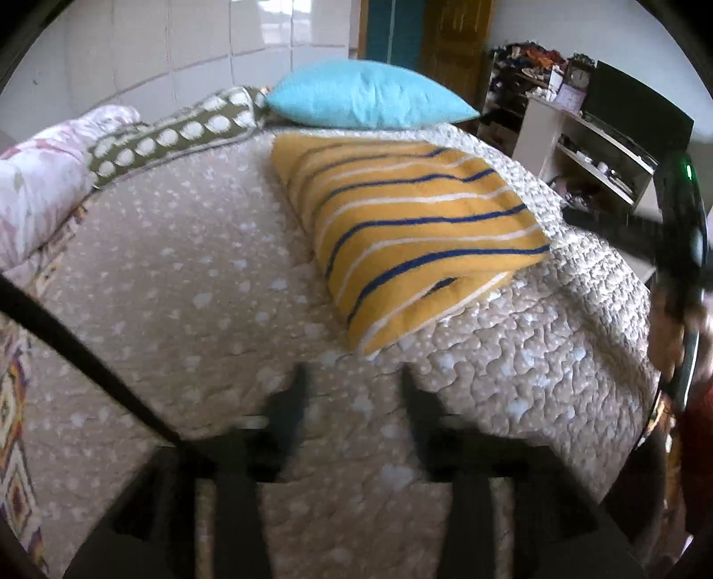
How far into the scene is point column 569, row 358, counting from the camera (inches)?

6.8 in.

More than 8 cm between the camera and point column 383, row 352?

Yes.

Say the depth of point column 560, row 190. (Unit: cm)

122.7 cm.

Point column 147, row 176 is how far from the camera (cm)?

36.5 cm.

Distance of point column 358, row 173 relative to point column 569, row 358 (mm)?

233 mm.

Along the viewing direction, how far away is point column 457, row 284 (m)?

0.185 m.

